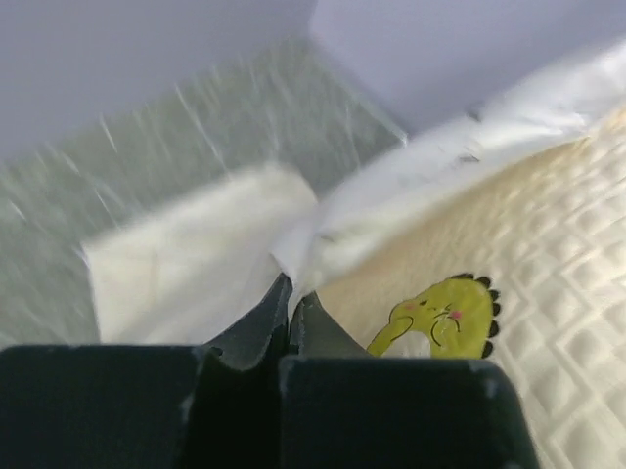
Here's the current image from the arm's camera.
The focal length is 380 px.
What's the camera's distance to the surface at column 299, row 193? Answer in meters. 0.694 meters
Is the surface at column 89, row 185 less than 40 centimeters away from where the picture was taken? no
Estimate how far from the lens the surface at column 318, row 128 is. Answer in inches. 30.9 inches
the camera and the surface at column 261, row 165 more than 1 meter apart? no
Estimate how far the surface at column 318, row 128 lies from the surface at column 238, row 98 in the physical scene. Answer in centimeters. 16.9 centimeters
